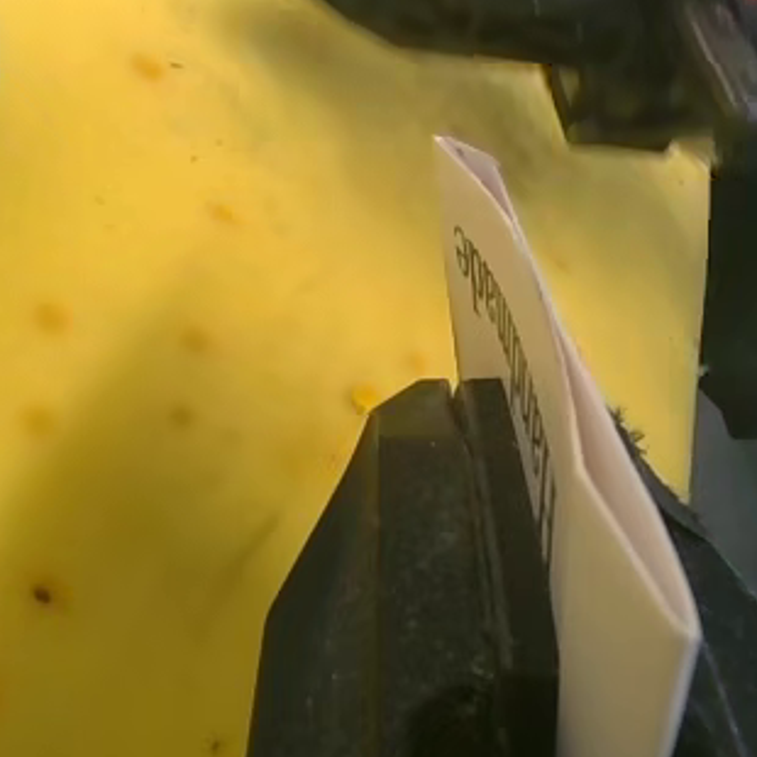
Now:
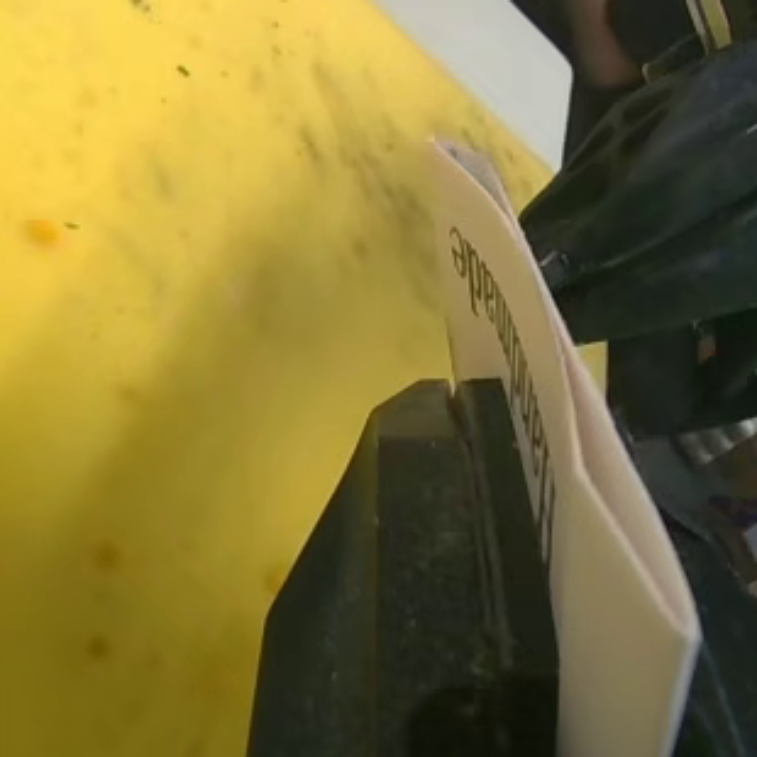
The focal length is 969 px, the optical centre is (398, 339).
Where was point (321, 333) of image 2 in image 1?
[413, 196]
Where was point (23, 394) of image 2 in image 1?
[124, 191]
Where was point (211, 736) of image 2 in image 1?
[288, 510]
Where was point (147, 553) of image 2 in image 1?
[234, 345]
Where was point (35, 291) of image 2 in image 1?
[139, 111]
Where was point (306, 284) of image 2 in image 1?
[400, 152]
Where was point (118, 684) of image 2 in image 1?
[201, 448]
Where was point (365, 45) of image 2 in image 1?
out of view
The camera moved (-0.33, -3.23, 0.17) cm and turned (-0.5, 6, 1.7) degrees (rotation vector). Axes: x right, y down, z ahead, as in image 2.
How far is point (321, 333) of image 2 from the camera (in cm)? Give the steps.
Match in image 1: (413, 196)
Lens distortion: small
Corrected for the turn = (413, 196) rotated by (0.5, -6, -1.7) degrees = (307, 188)
Disparity in y = 188 - 333 = -145 px
Pixels from centre = 188 - 339 = -151 px
Depth = (focal length · move down - pixels from centre · move ahead) / disparity = (969 · (-3.23) - (-151) · 0.17) / (-145) = (-3129.87 - (-25.67)) / (-145) = -3104.2 / (-145) = 21.4 cm
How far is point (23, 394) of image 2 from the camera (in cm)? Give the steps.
Match in image 1: (124, 191)
Lens distortion: small
Corrected for the turn = (124, 191) rotated by (0.5, -6, -1.7) degrees = (6, 187)
Disparity in y = 187 - 394 = -207 px
Pixels from centre = 187 - 339 = -152 px
Depth = (focal length · move down - pixels from centre · move ahead) / disparity = (969 · (-3.23) - (-152) · 0.17) / (-207) = (-3129.87 - (-25.84)) / (-207) = -3104.03 / (-207) = 15.0 cm
